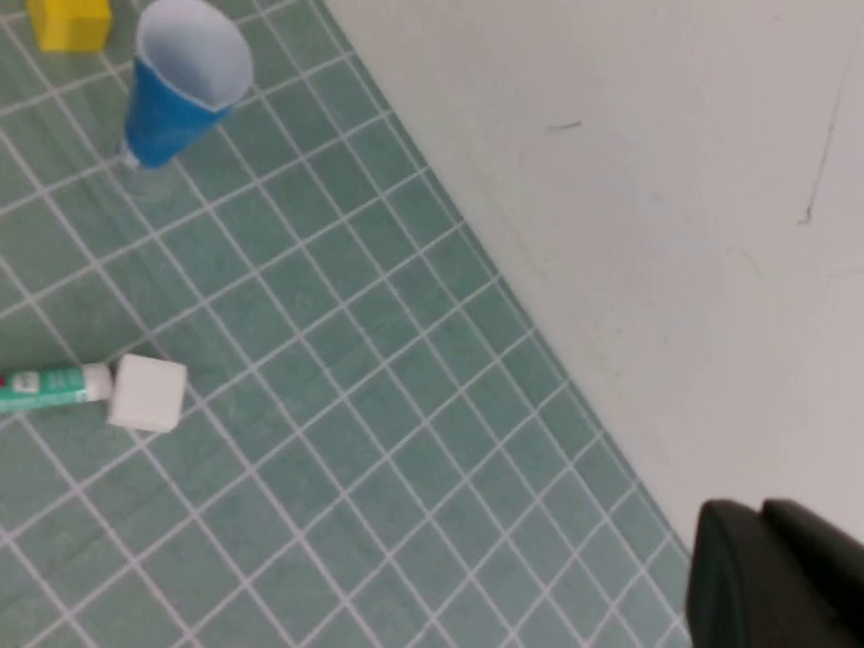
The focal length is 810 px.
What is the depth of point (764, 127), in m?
0.445
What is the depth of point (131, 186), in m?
0.497
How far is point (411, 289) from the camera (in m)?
0.590
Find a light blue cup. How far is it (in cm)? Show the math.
Pixel: (193, 57)
Opposite edges: (136, 79), (243, 93)
Apparent size = sqrt((243 - 136)^2 + (93 - 79)^2) = 108 px
Real size ≈ 5.0 cm
Depth = focal length * real size / apparent size = 810 * 5.0 / 108 = 37.5 cm
